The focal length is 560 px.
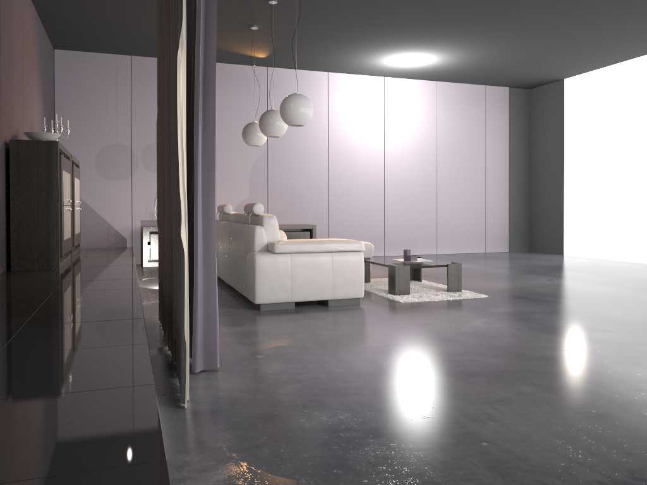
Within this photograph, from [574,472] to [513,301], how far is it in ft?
10.6

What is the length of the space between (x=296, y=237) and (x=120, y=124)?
2996mm

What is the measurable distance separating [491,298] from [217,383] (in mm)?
3124

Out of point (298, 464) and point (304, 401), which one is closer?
point (298, 464)

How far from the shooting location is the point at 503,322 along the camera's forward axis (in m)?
3.95

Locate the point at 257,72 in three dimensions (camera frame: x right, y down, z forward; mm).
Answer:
(-1018, -2199, 8627)

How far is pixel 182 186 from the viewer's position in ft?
7.36

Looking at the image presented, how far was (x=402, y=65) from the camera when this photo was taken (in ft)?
28.2

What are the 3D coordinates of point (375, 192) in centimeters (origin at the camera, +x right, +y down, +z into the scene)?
(87, -37, 931)

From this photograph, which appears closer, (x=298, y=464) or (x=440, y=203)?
(x=298, y=464)

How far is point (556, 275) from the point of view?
262 inches

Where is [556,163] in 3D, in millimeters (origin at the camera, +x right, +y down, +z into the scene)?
(4046, -897, 9724)

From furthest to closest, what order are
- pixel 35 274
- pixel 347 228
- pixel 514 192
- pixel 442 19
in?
pixel 514 192
pixel 347 228
pixel 442 19
pixel 35 274

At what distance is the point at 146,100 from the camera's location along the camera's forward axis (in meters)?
8.10

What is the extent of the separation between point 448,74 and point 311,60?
2.42 meters

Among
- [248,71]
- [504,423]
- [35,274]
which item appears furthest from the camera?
[248,71]

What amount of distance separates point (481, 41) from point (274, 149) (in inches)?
134

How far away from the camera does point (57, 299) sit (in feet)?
10.3

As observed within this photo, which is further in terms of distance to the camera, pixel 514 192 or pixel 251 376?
pixel 514 192

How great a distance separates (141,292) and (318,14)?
3584 millimetres

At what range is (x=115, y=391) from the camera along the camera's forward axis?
1.55 meters

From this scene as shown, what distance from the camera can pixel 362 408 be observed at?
2.25 meters

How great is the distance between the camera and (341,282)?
4.58 m
